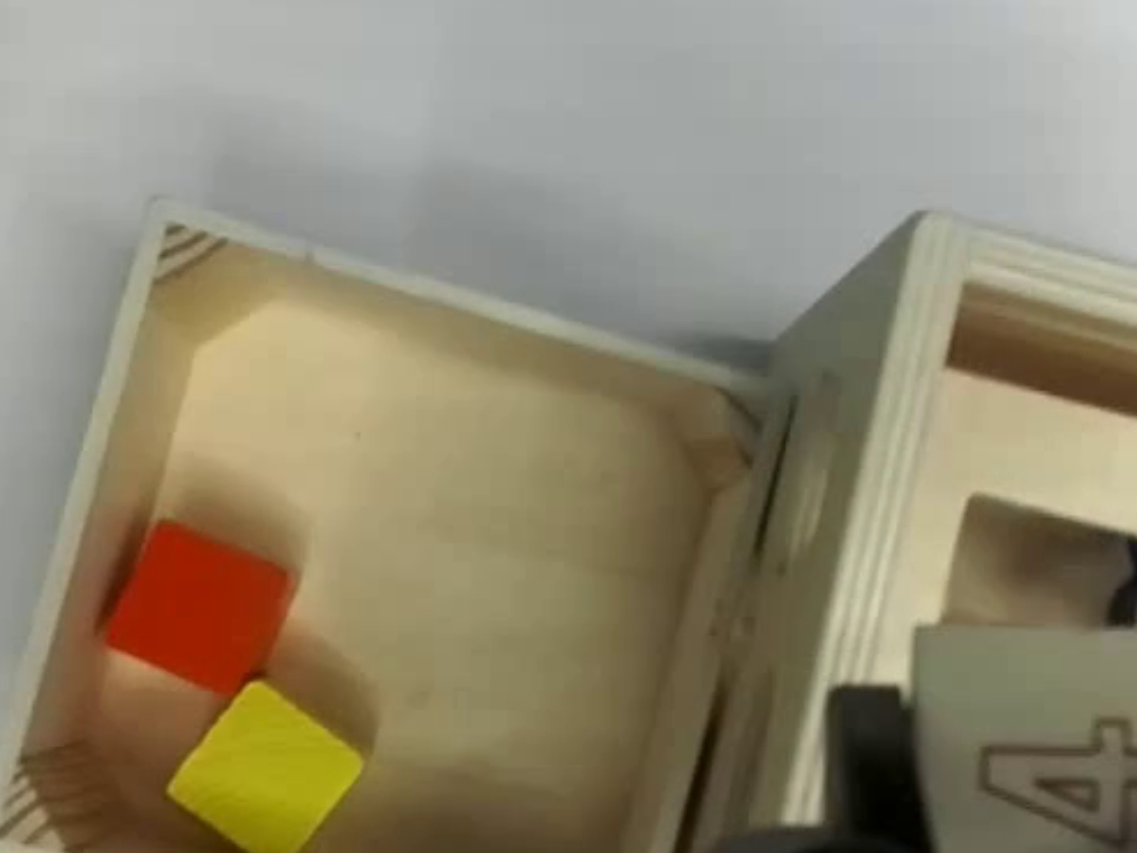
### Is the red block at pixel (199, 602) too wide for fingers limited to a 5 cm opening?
No

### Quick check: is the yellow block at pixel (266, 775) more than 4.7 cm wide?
No

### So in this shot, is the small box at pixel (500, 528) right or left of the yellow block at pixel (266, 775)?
right

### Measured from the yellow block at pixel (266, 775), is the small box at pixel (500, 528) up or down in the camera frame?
up

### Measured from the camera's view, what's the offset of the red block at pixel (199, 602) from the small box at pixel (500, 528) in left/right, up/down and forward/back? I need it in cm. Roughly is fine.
left by 6, then down by 2, then back by 4

